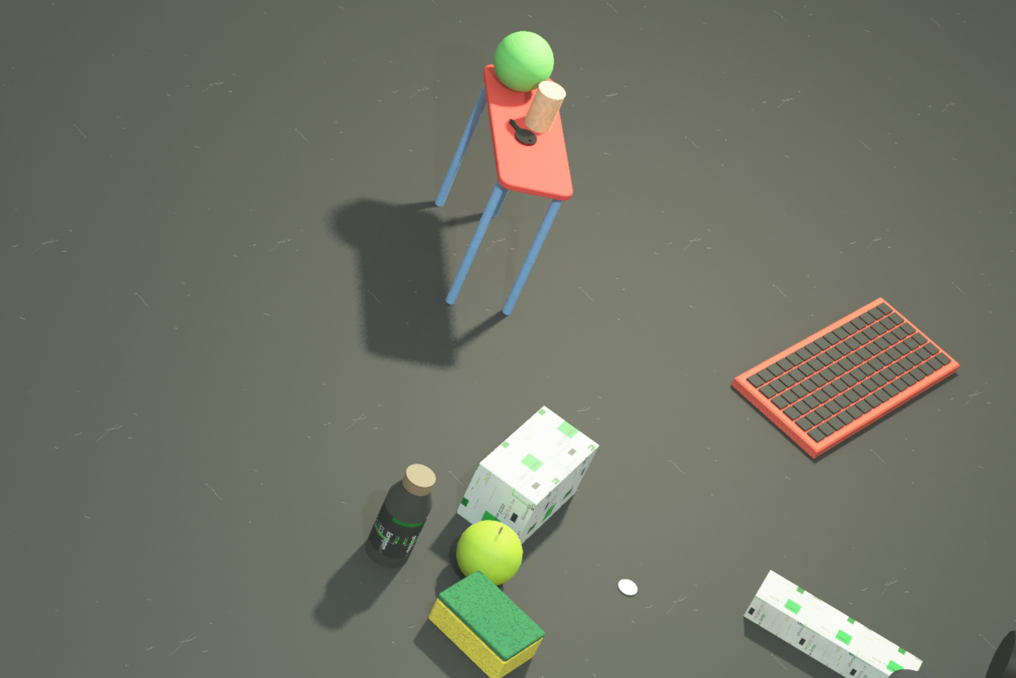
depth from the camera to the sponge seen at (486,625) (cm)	247
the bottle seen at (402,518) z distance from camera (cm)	249
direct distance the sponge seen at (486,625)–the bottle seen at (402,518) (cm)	13
